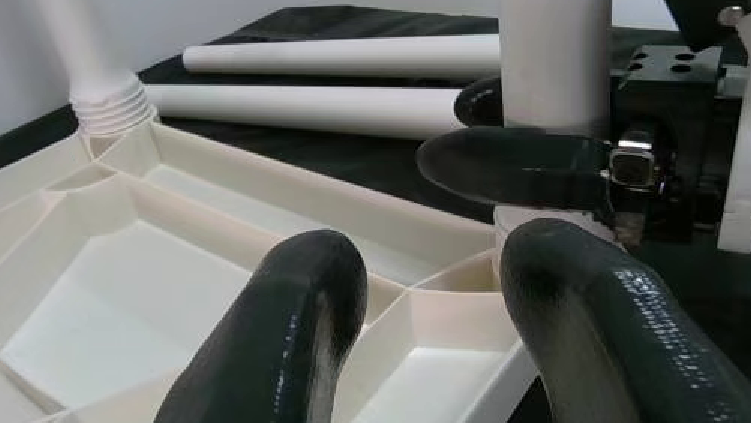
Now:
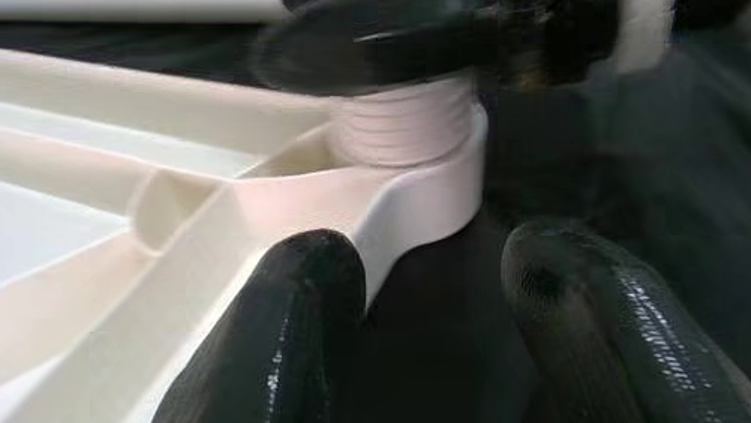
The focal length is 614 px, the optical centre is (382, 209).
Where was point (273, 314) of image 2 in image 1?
on the gripper
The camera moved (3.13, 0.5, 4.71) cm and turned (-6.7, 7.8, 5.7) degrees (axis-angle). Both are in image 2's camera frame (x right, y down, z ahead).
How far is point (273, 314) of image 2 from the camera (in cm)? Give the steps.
Match in image 1: it moves with the camera, so can't triangulate
Estimated depth ≈ 6.9 cm
